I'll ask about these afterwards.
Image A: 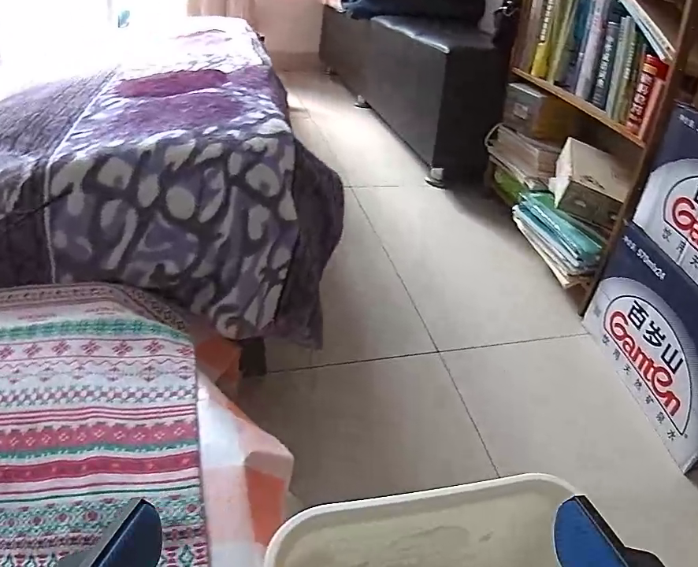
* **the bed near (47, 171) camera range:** 18 inches
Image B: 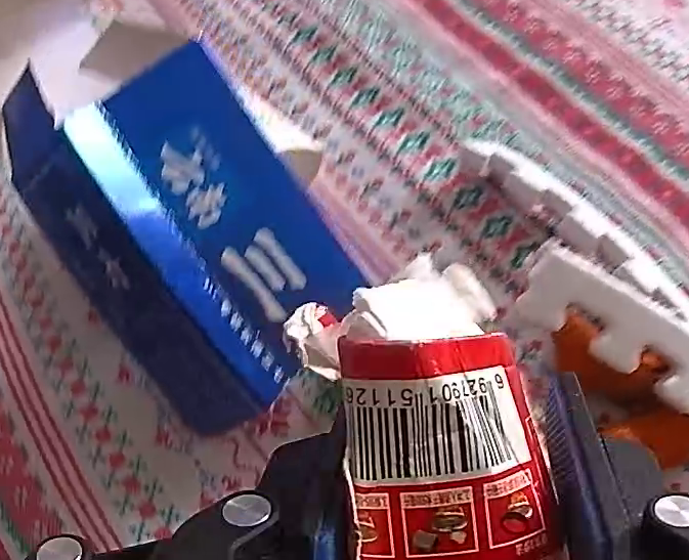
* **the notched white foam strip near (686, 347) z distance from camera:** 7 inches
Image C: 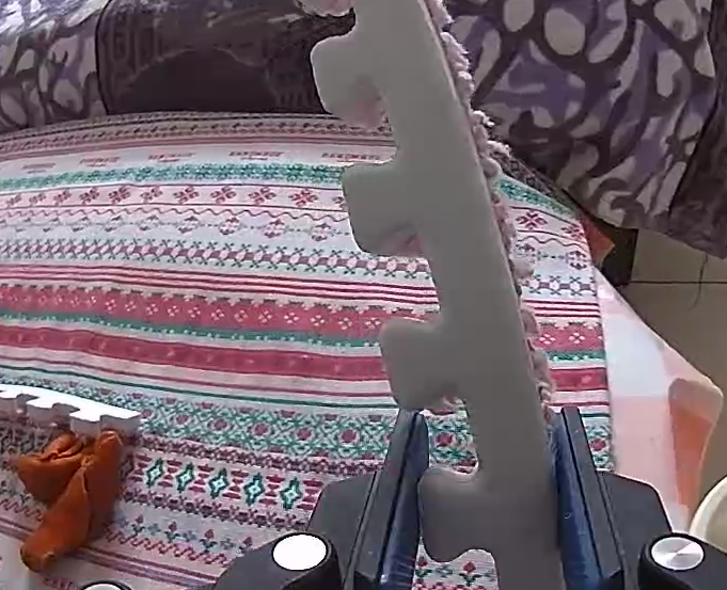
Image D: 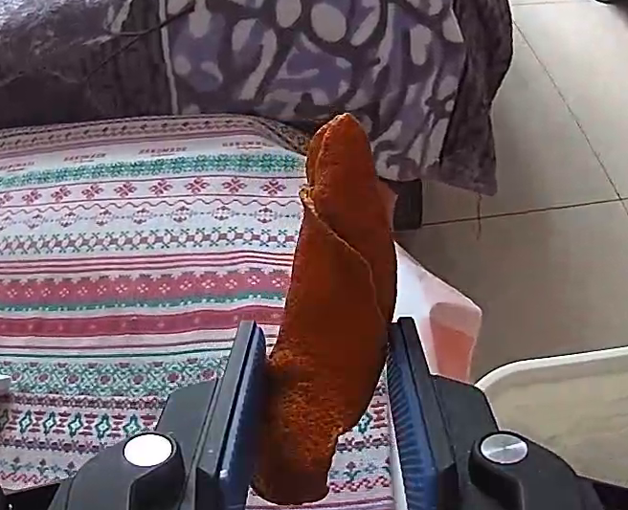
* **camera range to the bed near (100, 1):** 20 inches
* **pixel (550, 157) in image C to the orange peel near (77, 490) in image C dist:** 16 inches
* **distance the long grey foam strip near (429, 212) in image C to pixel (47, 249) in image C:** 15 inches
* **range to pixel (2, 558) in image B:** 8 inches
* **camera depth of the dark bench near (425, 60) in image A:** 45 inches
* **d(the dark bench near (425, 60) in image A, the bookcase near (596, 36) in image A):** 18 inches
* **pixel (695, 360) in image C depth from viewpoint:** 23 inches
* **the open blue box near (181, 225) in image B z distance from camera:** 7 inches
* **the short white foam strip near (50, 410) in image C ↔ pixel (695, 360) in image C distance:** 22 inches
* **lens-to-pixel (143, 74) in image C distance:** 22 inches
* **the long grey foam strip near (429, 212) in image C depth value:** 4 inches
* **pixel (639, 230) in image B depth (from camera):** 10 inches
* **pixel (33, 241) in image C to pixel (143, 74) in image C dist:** 8 inches
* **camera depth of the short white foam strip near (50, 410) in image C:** 12 inches
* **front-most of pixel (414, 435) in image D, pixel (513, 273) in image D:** pixel (414, 435) in image D
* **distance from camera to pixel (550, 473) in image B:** 4 inches
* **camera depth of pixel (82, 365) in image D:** 13 inches
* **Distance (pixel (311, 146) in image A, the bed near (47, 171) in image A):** 41 inches
